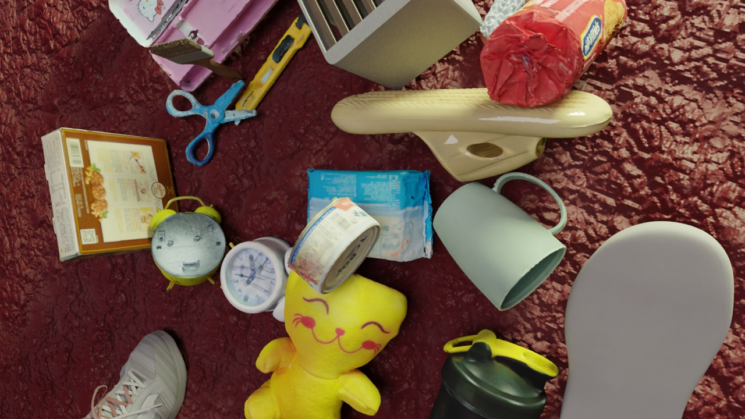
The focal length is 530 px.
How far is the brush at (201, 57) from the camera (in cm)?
59.4
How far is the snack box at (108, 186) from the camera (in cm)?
64.5
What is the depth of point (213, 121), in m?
0.656
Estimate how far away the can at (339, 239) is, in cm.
49.5
